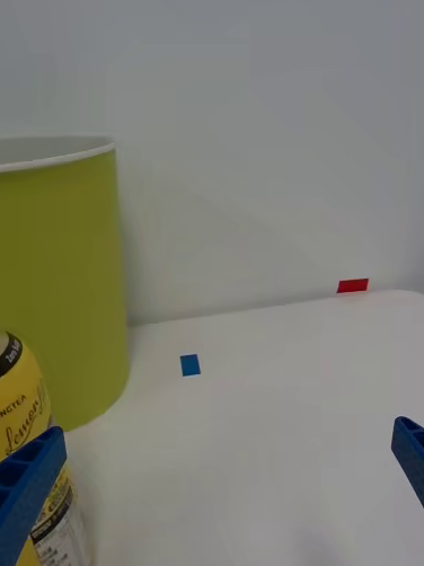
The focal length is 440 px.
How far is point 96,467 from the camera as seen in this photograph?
34.5 cm

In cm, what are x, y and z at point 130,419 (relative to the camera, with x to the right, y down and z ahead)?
(-7.3, 12.3, 39.2)

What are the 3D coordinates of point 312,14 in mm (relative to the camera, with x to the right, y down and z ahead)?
(98, -261, 437)

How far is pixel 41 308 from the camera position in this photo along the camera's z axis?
31.9 cm

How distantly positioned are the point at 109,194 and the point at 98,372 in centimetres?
15.0

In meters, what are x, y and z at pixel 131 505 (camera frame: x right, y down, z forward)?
(-0.058, 0.160, 0.310)

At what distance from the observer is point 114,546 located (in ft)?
0.927

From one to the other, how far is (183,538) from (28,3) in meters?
0.443

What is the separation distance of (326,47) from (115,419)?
418mm

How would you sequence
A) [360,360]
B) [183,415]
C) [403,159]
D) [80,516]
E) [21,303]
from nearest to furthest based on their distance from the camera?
[80,516]
[21,303]
[183,415]
[360,360]
[403,159]

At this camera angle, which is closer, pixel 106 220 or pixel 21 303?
pixel 21 303

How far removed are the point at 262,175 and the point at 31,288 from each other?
28.9 cm

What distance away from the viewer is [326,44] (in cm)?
45.1

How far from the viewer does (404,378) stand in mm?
423

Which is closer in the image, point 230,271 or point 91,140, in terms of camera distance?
point 91,140

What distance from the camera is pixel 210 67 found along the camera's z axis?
0.441m

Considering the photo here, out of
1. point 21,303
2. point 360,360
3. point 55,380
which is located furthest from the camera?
point 360,360

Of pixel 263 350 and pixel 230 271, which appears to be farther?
pixel 230 271

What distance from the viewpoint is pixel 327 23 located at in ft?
1.453

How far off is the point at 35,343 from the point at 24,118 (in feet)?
0.748

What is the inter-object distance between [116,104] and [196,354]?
10.45 inches

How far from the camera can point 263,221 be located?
1.707ft

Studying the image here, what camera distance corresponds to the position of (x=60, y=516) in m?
0.222
